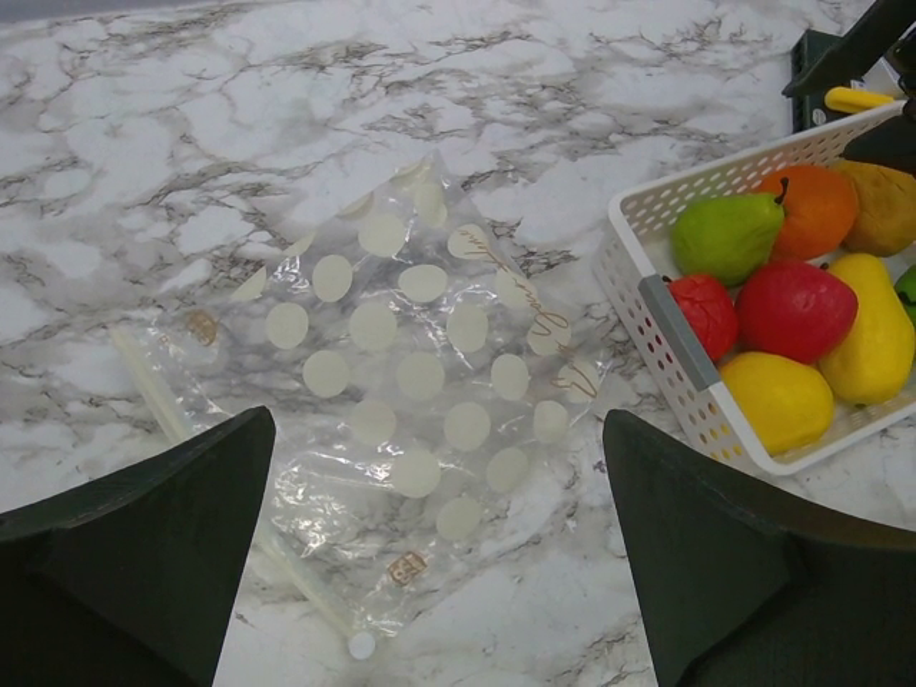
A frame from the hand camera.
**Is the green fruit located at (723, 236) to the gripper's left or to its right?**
right

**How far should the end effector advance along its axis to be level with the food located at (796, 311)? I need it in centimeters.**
approx. 18.0 cm

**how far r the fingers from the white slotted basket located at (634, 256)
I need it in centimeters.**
approx. 26.4 cm

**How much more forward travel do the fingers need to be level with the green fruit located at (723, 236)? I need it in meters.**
approx. 0.240 m

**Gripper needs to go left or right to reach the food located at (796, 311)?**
right

